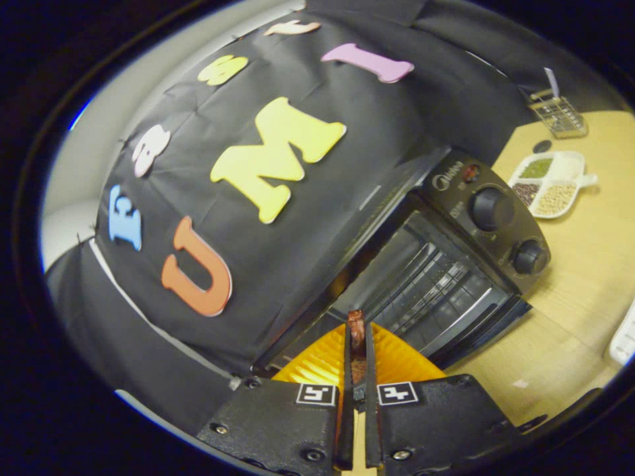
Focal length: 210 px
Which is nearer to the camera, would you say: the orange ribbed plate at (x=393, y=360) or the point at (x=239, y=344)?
the orange ribbed plate at (x=393, y=360)
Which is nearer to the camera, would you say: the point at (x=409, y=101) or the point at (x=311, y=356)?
the point at (x=311, y=356)
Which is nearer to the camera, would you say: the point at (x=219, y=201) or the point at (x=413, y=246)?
the point at (x=413, y=246)
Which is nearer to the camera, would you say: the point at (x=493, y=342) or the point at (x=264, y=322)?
the point at (x=493, y=342)
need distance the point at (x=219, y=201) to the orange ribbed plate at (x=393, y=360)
64.2 cm
